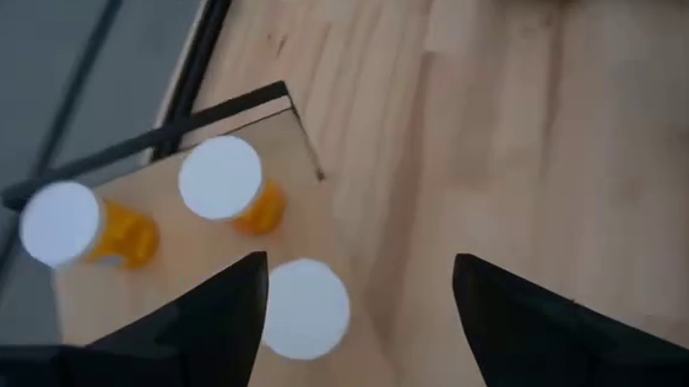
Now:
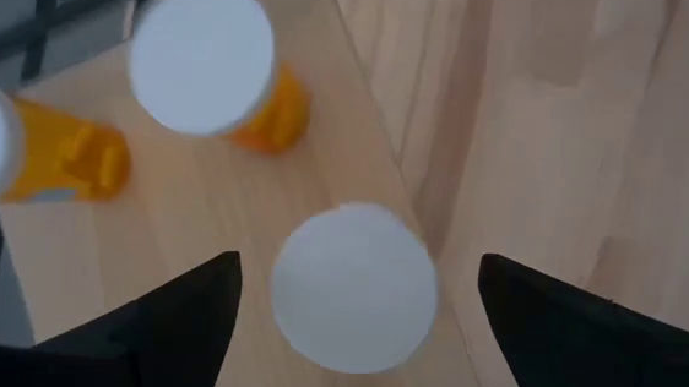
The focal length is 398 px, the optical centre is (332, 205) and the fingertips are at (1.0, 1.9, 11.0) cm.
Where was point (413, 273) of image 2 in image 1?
[335, 296]
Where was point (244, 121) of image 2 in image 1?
[245, 213]
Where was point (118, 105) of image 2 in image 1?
[158, 203]
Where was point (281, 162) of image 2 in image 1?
[263, 241]
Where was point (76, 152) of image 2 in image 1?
[124, 233]
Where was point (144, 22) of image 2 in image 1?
[192, 151]
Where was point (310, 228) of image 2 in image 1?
[279, 272]
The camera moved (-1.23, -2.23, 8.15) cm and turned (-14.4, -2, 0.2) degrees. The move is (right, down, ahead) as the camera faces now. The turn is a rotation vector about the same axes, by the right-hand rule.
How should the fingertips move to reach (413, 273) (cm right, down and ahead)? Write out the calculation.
Match in image 1: (335, 296)
Lens distortion: small
Without the rotation = (335, 296) rotated by (14.4, 2, -0.2) degrees = (349, 194)
Disparity in y = 194 - 273 = -79 px
Pixels from centre = 194 - 205 = -11 px
Depth = (focal length * move down - pixels from centre * move ahead) / disparity = (398 * (-2.23) - (-11) * 8.15) / (-79) = (-887.54 - (-89.65)) / (-79) = -797.89 / (-79) = 10.1 cm
Right of the camera = (x - centre x) * depth / focal length = (413 - 332) * 10.1 / 398 = 2.1 cm
Down from the camera = (y - centre y) * depth / focal length = (273 - 205) * 10.1 / 398 = 1.7 cm
Offset = (right, down, depth) - fingertips = (2.1, 1.7, 10.1) - (1.0, 1.9, 11.0) = (1.1, -0.2, -0.9) cm
If I closed now, would that point be between the fingertips? yes
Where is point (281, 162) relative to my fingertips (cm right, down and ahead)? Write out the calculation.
Match in image 1: (263, 241)
Lens distortion: small
Without the rotation = (263, 241) rotated by (14.4, 2, -0.2) degrees = (277, 141)
Disparity in y = 141 - 162 = -21 px
Pixels from centre = 141 - 205 = -64 px
Depth = (focal length * move down - pixels from centre * move ahead) / disparity = (398 * (-2.23) - (-64) * 8.15) / (-21) = (-887.54 - (-521.6)) / (-21) = -365.94 / (-21) = 17.4 cm
Right of the camera = (x - centre x) * depth / focal length = (281 - 332) * 17.4 / 398 = -2.2 cm
Down from the camera = (y - centre y) * depth / focal length = (162 - 205) * 17.4 / 398 = -1.9 cm
Offset = (right, down, depth) - fingertips = (-2.2, -1.9, 17.4) - (1.0, 1.9, 11.0) = (-3.2, -3.8, 6.4) cm
If I closed now, would that point be between the fingertips? no
